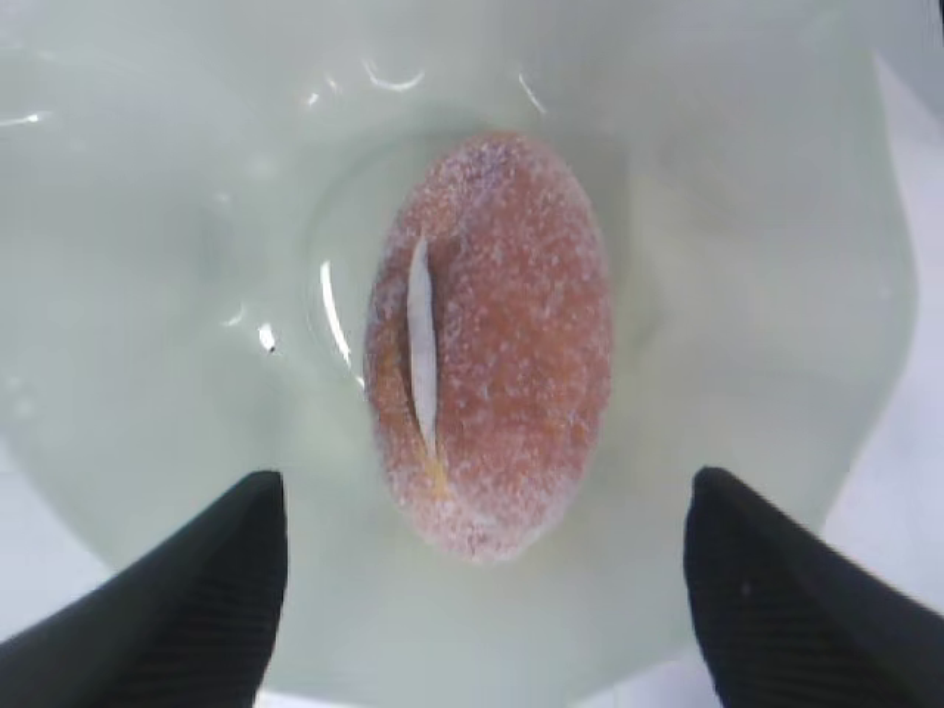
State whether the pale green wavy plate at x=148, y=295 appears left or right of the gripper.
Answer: left
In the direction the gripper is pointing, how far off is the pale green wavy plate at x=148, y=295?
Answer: ~8.1 centimetres
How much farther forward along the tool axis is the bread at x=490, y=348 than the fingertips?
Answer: ~4.7 centimetres
